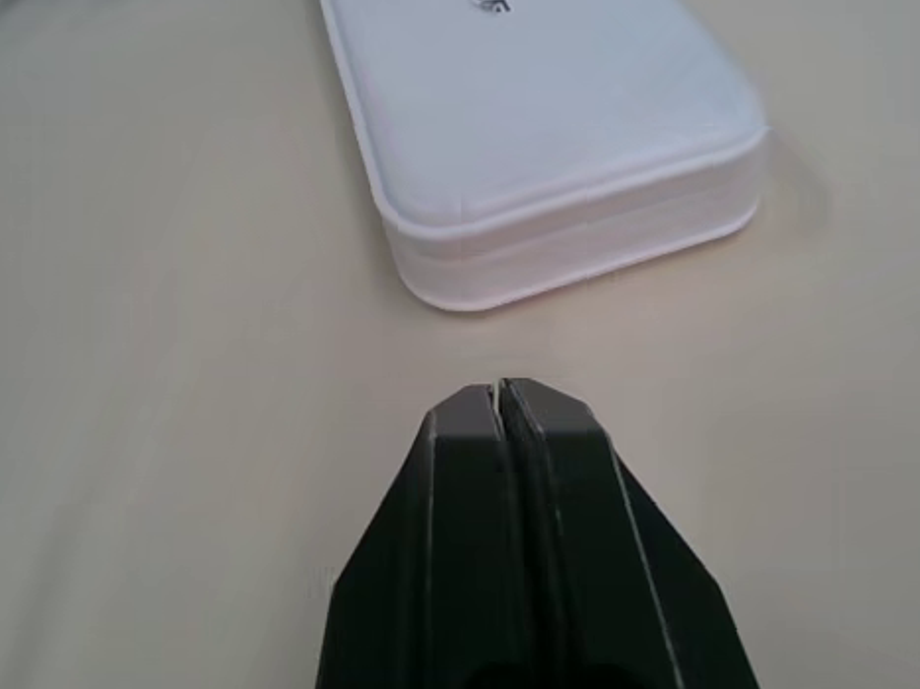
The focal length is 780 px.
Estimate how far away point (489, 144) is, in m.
0.146
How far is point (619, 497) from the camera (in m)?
0.067
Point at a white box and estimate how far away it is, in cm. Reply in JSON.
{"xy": [560, 130], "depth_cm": 14.5}
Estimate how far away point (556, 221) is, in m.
0.139
